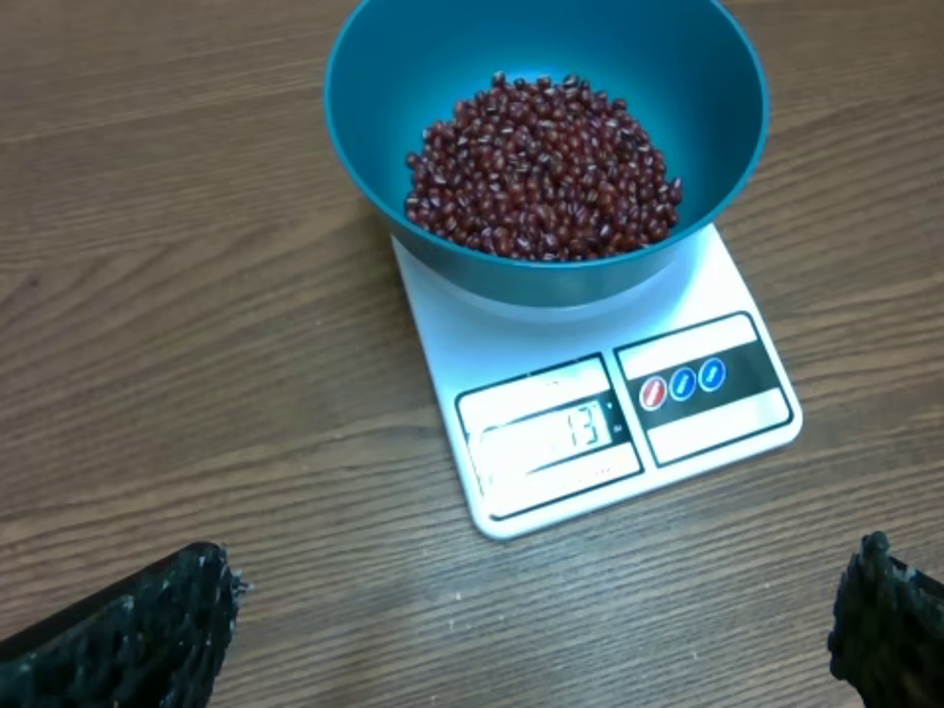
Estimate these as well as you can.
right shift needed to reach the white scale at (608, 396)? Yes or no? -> yes
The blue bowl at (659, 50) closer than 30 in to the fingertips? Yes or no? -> yes
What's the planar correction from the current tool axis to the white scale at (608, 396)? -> 2.7 cm right / 6.6 cm down
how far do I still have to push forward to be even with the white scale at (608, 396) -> 17.1 cm
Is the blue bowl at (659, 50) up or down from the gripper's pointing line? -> up
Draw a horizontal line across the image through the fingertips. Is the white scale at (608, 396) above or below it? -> above
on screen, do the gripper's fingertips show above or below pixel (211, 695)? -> above
